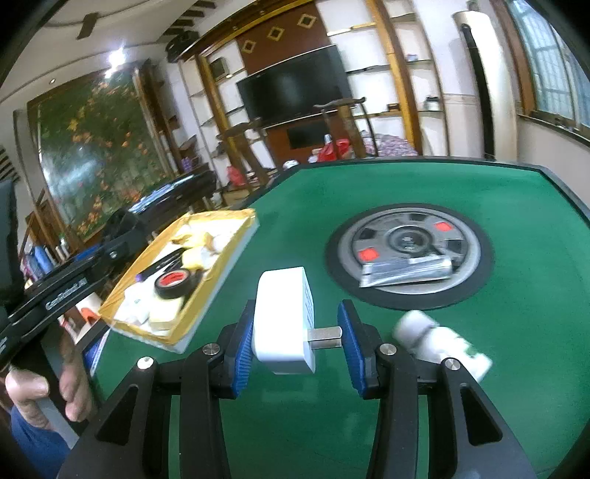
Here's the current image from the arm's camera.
which farther the silver tube located at (405, 270) or the box located at (221, 215) = box
depth reading for the black tape roll located at (173, 284) (cm) = 26.5
the white bottle located at (438, 341) depth estimate (cm) = 12.3
Distance (the white plug adapter located at (281, 316), the box located at (221, 215)) (cm) = 36.4
closer to camera (point (293, 160) vs the white plug adapter located at (281, 316)) = white plug adapter located at (281, 316)
point (105, 304) observed depth (cm) = 25.5
farther target (point (359, 294), point (374, 62)) = point (374, 62)
nearer item, point (187, 185) vs point (294, 153) = point (187, 185)
